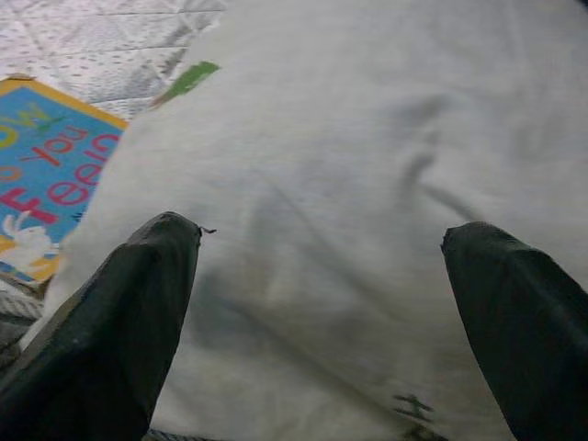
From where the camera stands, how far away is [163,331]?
7.5 cm

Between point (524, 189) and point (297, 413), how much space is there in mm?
147

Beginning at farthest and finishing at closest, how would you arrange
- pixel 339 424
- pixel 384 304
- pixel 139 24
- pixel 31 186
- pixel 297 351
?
pixel 139 24, pixel 31 186, pixel 339 424, pixel 297 351, pixel 384 304

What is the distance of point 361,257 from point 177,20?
21.36 inches

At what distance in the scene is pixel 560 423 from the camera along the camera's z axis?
0.203 feet

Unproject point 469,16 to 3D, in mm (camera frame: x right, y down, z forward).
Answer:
(86, -99, 186)

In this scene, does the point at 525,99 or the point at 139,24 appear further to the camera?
the point at 139,24

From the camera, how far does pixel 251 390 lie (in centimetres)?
18.3

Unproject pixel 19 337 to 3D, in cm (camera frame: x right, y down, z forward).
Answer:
(-16.7, 7.3, 22.4)

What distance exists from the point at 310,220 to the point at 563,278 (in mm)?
92

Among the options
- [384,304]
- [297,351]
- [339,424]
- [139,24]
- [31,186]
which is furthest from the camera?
[139,24]

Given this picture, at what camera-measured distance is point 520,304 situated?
0.070 meters

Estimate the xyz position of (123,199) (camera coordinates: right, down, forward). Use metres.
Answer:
(-0.085, -0.008, 0.181)

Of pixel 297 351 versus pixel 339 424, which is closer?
pixel 297 351

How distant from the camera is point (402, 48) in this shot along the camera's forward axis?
17.2 centimetres

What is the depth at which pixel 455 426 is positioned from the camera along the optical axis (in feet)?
0.548

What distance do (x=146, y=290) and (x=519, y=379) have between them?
0.236ft

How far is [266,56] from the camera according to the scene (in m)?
0.196

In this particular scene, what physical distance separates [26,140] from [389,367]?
0.345 m

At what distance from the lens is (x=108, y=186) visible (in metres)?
0.196

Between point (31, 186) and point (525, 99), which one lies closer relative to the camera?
point (525, 99)

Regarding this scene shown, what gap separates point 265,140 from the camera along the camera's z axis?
16.2 centimetres

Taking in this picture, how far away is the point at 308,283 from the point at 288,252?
1.5 cm
